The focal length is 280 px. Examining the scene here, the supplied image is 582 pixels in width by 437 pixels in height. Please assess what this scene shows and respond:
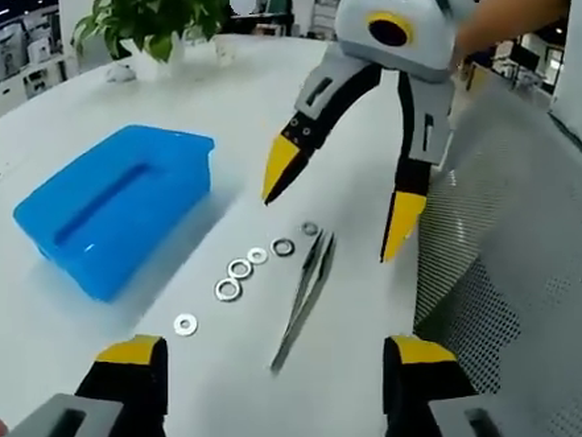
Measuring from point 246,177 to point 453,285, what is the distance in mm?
237

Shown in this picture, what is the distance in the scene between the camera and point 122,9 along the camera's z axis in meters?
0.40

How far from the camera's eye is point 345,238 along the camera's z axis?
0.23 meters

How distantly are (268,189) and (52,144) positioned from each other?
0.43 m

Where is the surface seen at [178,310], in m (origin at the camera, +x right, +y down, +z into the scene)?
(-0.074, 0.062, 0.169)

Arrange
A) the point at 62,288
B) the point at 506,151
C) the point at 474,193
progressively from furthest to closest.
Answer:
the point at 474,193
the point at 506,151
the point at 62,288

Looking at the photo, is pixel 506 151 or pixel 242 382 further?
pixel 506 151

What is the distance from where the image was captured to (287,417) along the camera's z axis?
126 mm

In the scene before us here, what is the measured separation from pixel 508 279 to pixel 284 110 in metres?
0.40

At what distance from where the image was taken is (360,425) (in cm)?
12.4

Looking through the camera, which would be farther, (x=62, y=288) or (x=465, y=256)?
(x=465, y=256)

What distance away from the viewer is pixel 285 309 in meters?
0.18

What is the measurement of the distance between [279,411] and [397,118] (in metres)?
0.50

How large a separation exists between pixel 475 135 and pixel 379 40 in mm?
213

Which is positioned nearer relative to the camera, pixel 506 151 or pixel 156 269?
pixel 156 269

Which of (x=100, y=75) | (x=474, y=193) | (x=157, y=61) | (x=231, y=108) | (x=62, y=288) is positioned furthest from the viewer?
(x=100, y=75)

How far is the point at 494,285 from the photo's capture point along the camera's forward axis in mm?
191

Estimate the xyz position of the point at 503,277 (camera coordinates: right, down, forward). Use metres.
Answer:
(0.184, 0.051, 0.185)

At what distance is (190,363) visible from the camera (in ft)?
0.47

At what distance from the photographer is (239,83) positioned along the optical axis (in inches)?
22.03

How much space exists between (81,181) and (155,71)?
51.1 centimetres

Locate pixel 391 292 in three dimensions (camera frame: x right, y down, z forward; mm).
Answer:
(76, 55, 196)

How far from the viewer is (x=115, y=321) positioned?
0.15 m
